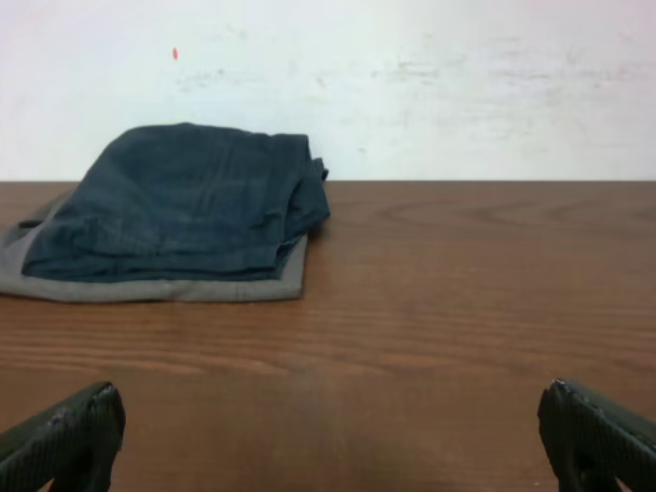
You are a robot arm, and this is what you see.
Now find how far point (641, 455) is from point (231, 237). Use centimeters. 36.6cm
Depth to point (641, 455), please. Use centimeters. 6.6cm
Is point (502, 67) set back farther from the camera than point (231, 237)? Yes
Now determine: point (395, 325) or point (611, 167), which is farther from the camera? Point (611, 167)
